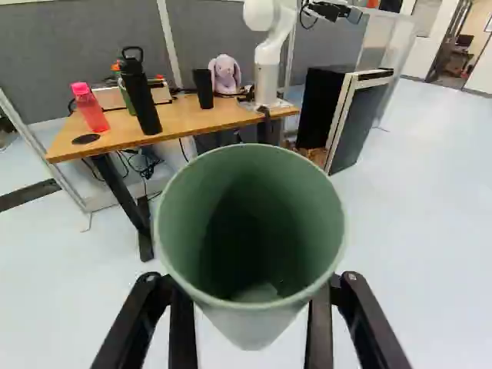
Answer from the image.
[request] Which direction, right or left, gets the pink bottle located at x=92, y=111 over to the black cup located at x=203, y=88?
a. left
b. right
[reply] b. right
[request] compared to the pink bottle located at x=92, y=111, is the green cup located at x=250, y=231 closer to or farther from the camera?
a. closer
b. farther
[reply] a. closer
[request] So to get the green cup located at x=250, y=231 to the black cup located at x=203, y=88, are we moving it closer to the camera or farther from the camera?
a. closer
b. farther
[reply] b. farther
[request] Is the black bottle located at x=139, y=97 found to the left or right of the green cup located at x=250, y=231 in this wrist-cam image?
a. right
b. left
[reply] b. left
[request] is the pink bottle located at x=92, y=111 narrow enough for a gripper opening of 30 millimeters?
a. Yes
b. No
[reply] b. No
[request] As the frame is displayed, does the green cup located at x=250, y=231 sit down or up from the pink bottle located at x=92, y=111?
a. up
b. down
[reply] b. down
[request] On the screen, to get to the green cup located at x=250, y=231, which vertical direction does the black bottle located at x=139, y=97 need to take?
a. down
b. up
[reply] a. down
